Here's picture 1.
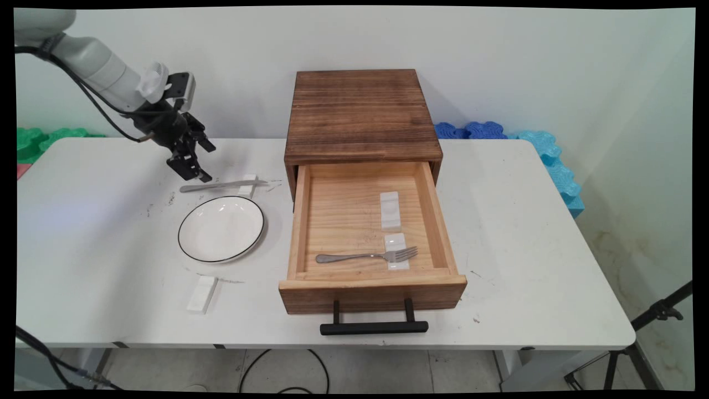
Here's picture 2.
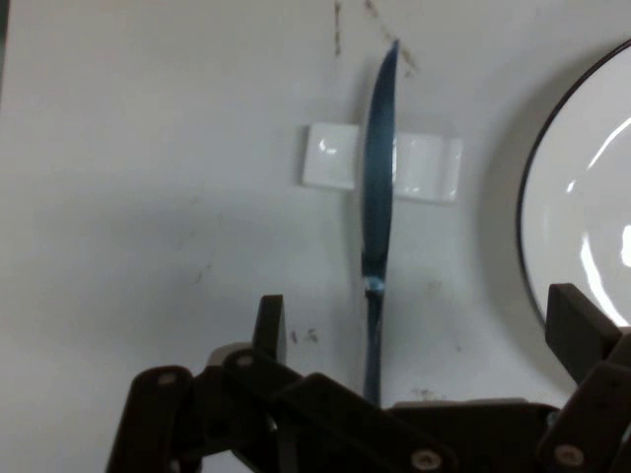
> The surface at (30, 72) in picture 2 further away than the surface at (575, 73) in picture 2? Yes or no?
yes
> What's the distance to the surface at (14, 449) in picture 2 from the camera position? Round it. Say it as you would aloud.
thirty-two centimetres
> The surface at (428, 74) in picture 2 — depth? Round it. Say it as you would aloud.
twenty-nine centimetres
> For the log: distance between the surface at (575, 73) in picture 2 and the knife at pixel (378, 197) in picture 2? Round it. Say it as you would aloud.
eleven centimetres
